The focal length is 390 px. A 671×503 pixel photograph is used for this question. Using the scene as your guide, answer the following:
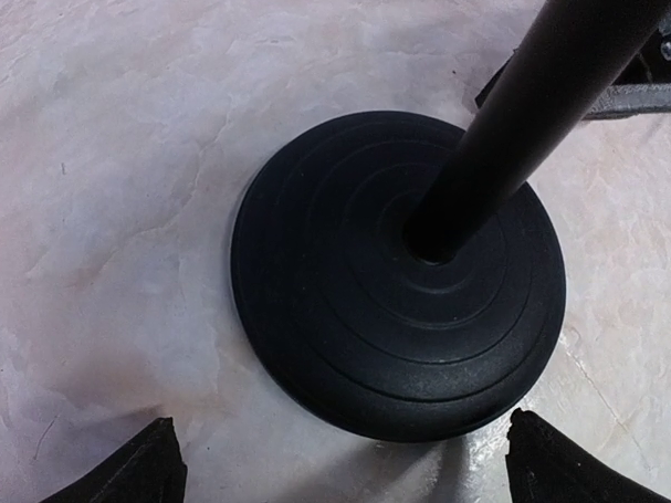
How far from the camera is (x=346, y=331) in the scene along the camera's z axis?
100 mm

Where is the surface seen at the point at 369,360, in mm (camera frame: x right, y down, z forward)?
(9, 28, 99)

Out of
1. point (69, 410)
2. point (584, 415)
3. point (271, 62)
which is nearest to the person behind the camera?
point (69, 410)

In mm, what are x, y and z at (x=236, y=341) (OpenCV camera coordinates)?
(-30, 27, 112)

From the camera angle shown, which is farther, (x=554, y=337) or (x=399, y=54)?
(x=399, y=54)

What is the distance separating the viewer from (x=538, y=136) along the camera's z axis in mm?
59

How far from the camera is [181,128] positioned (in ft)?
0.450

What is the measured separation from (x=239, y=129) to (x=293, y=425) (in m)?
0.105

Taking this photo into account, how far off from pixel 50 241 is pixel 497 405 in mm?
158

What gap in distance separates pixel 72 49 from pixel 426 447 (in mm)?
234

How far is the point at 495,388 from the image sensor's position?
0.343 feet

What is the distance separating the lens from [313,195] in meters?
0.114

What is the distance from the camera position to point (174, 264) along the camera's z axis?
0.386 ft

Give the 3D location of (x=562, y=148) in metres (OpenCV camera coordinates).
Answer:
(0.109, -0.050, 0.163)

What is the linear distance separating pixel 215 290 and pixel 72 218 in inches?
2.43

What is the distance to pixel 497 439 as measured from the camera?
10.9 centimetres

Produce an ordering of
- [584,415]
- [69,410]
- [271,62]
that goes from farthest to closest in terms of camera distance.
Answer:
[271,62], [584,415], [69,410]

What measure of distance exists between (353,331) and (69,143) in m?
0.133

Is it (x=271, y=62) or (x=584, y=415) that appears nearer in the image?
(x=584, y=415)

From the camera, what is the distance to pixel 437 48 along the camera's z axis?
177mm

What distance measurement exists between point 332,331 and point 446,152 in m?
0.071

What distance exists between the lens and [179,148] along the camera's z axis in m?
0.134
